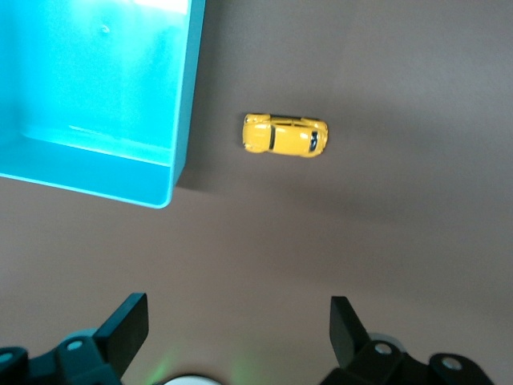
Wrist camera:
Prompt: Can u tell how long the car at 286,135 is
Response: 10.6 cm

Prompt: Width of the car at 286,135 greater than 6.4 cm?
Response: no

Prompt: What's the camera's distance to the car at 286,135?
Response: 37.1 cm

